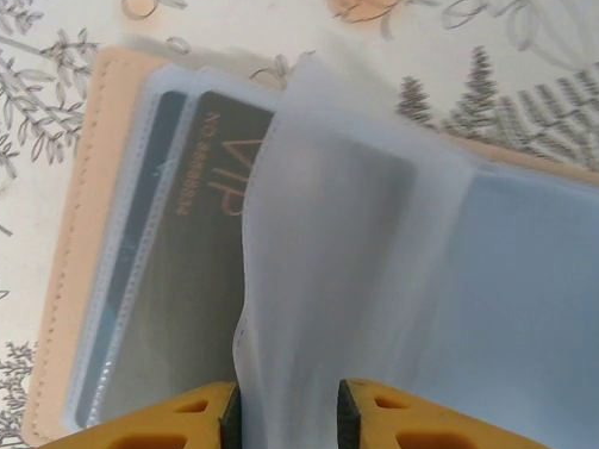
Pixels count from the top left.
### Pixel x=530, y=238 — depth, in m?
It's about 0.119 m away.

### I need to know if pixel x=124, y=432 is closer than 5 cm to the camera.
No.

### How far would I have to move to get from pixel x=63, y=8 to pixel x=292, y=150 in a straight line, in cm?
Approximately 7.1 cm.

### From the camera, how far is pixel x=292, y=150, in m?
About 0.113 m.

